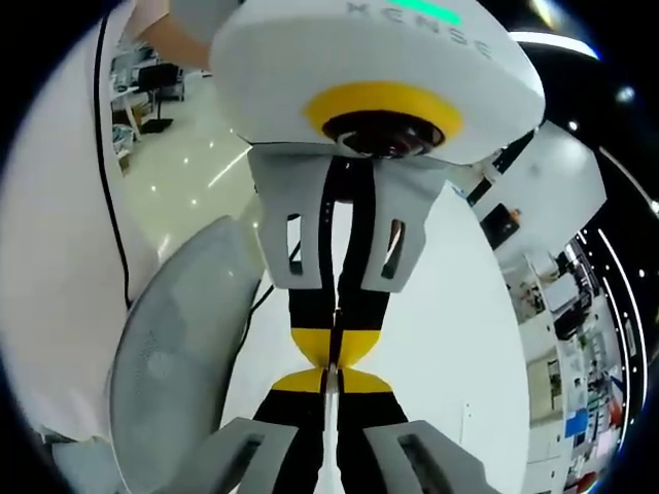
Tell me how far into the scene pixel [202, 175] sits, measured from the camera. The depth is 1609 mm.
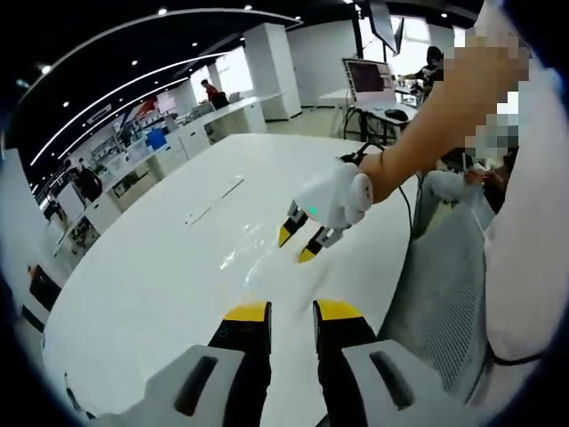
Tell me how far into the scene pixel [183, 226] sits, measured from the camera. The depth is 544 mm.
